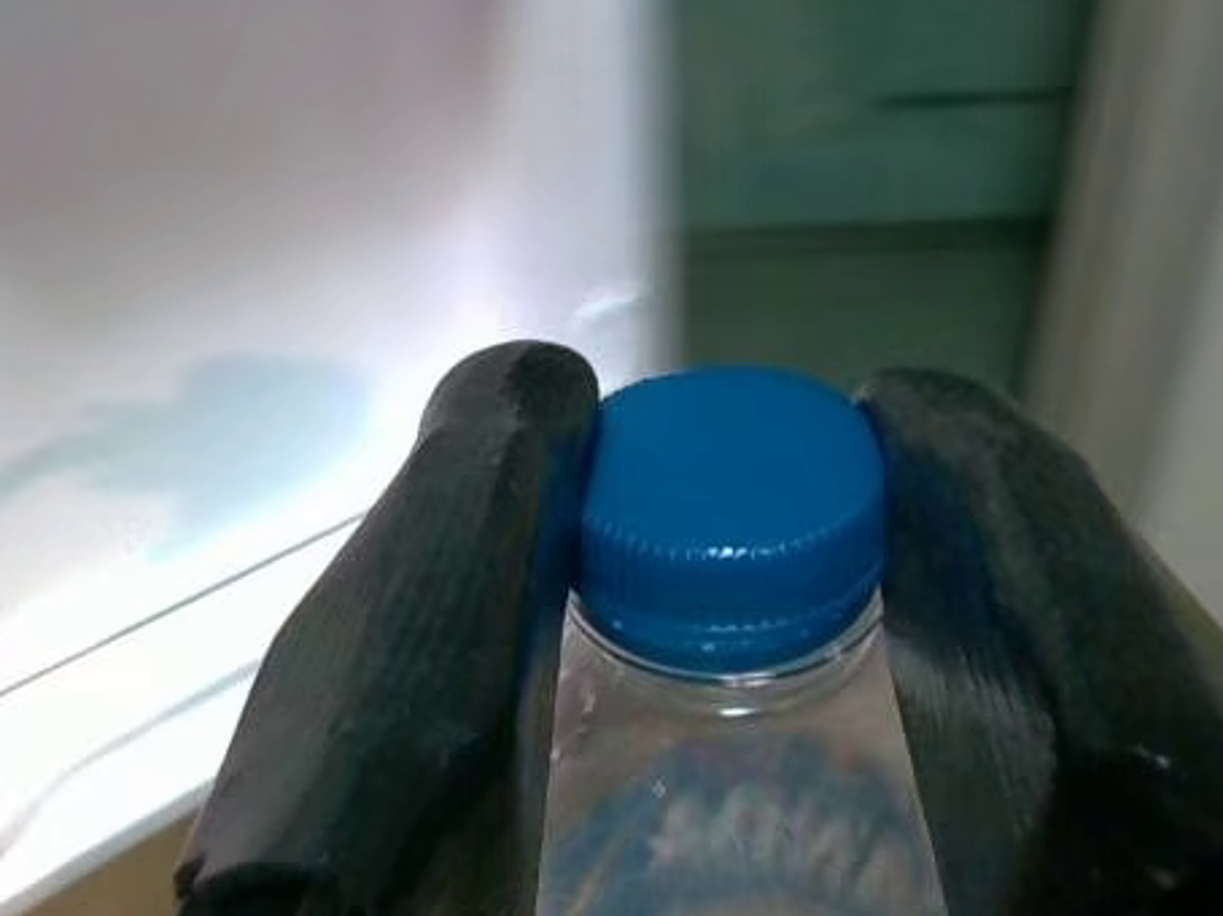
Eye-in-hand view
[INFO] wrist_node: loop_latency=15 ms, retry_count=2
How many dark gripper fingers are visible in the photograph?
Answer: Two dark gripper fingers are visible.
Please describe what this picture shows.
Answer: The picture shows a clear bottle with a blue screw cap positioned between two dark gripper fingers, with a bright white surface to the left and a blurred green area behind.
Give your best guess for how wide the blue cap near <728, 491> is.
Answer: 2.3cm
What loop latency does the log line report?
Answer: 15 ms
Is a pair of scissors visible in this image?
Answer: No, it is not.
